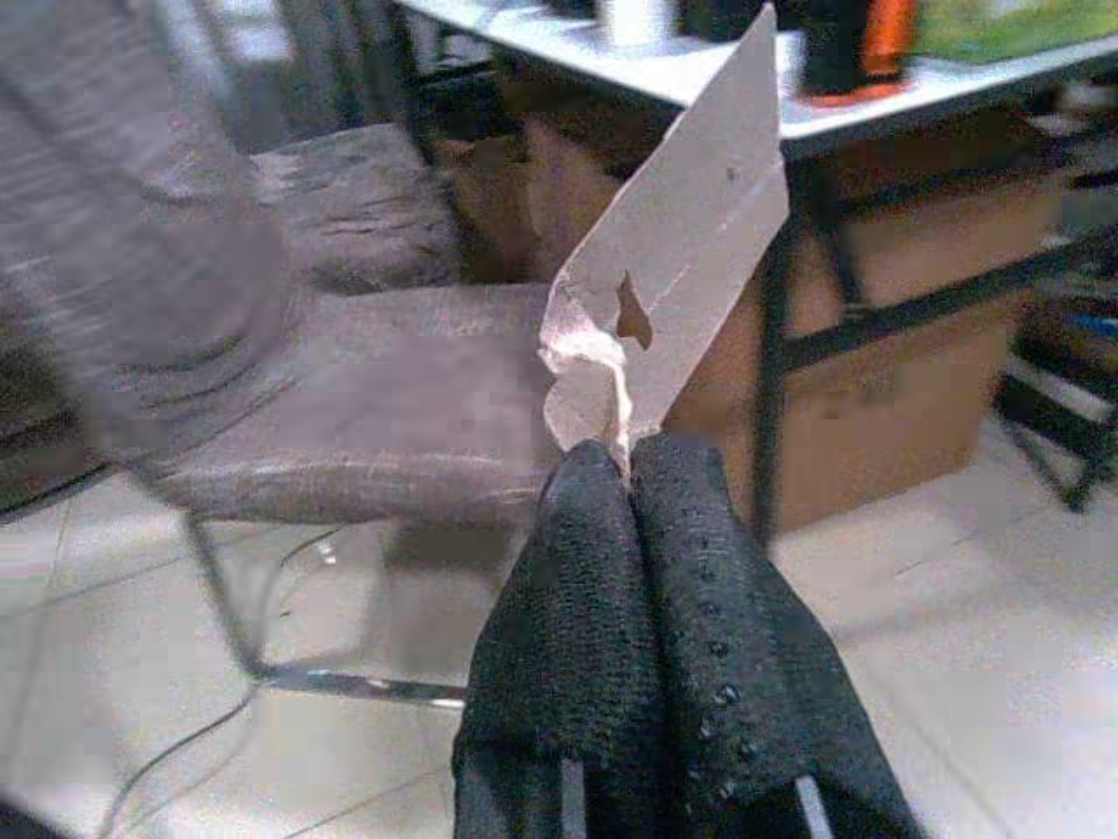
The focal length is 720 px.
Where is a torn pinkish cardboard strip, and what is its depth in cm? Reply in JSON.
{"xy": [676, 245], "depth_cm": 13.0}
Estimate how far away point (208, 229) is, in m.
0.80
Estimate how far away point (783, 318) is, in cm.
59.9
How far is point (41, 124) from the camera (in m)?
0.64
